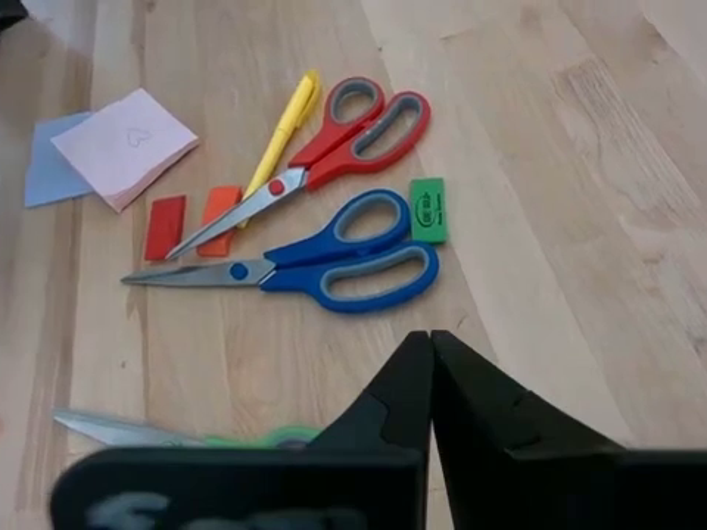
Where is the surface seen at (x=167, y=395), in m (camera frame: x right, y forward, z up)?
(-0.102, 0.267, -0.072)

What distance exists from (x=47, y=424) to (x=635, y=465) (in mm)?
316

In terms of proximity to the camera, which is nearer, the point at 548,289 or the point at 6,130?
the point at 548,289

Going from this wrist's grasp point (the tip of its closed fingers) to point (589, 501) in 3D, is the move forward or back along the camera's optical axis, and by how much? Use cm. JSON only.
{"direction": "back", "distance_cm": 7.0}

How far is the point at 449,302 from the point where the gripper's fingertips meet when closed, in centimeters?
15.5

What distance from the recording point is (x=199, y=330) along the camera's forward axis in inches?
11.09

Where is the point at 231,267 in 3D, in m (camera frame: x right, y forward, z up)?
(-0.072, 0.291, -0.001)

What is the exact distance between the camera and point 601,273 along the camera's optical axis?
0.815 feet

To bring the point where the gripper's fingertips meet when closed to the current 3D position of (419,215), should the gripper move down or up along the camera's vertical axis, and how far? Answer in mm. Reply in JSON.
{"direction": "up", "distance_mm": 48}

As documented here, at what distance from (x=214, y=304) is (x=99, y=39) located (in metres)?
0.306

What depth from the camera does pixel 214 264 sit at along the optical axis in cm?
29.6

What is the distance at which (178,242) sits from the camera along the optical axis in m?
0.312

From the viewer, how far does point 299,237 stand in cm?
29.8

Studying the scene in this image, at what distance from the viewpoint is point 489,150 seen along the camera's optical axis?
29.9 cm

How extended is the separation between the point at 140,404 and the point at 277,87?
23.9 centimetres

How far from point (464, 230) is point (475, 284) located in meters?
0.035

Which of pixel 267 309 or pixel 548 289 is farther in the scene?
pixel 267 309

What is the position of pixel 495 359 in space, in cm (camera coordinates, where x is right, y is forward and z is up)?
(7.3, 23.9, -4.9)

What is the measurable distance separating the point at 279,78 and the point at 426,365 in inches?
13.11

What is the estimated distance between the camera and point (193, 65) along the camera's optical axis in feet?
1.295

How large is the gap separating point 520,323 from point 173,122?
0.277 m

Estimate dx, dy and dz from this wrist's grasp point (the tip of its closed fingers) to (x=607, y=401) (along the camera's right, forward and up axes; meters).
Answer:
(0.104, 0.111, -0.046)

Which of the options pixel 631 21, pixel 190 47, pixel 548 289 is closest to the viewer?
pixel 548 289

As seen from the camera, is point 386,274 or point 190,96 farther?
point 190,96

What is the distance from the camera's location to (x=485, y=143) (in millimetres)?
303

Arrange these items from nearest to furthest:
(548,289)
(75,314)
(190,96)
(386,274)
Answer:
(548,289)
(386,274)
(75,314)
(190,96)

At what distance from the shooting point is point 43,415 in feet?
0.908
